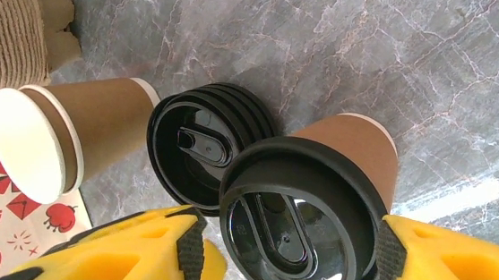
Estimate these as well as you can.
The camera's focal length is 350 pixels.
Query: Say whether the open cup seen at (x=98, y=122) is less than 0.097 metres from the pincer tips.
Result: no
